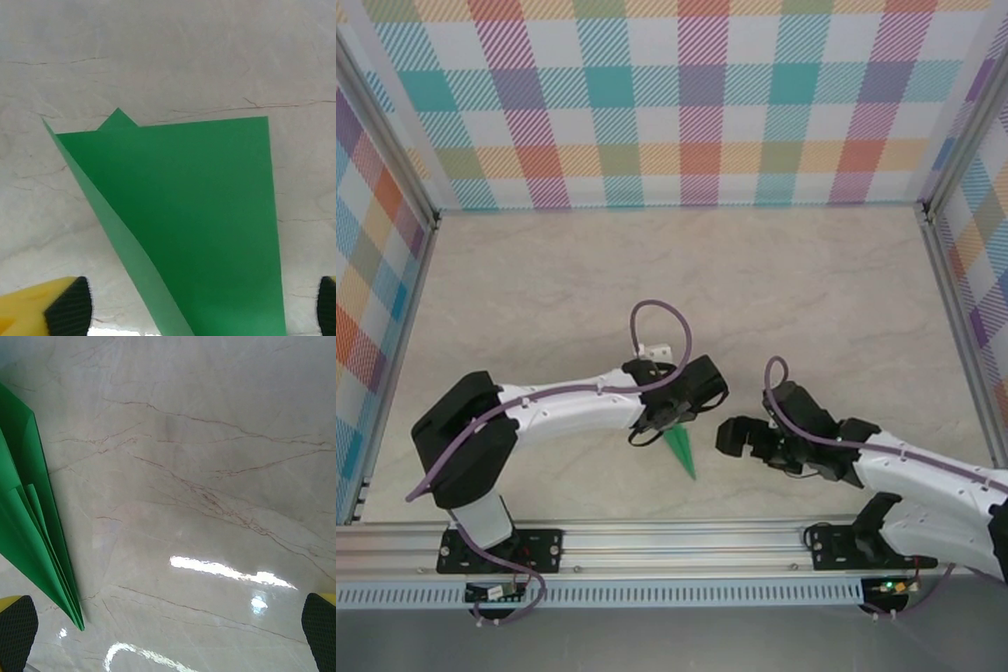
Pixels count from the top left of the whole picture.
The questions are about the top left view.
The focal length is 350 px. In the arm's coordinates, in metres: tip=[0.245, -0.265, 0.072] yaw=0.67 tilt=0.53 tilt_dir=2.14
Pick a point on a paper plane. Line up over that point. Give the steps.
Paper plane: pixel (205, 234)
Going straight down, the gripper lands at: (195, 260)
Offset right in the image ≈ 0.004 m
Offset up in the image ≈ 0.010 m
Image right, in the arm's axes = (cos(yaw), sin(yaw)) = (cos(0.67), sin(0.67)) = (0.784, 0.621)
Image up, in the arm's axes = (-sin(yaw), cos(yaw)) = (-0.621, 0.784)
Move = offset right * image right + offset up * image up = 0.004 * (0.784, 0.621) + 0.010 * (-0.621, 0.784) = (-0.003, 0.010) m
New position = tip + move = (0.245, -0.265) + (-0.003, 0.010) = (0.242, -0.255) m
Distance to move = sqrt((-0.003)^2 + 0.010^2) = 0.010 m
Lined up before moving (within 0.02 m)? 0.010 < 0.02, so yes
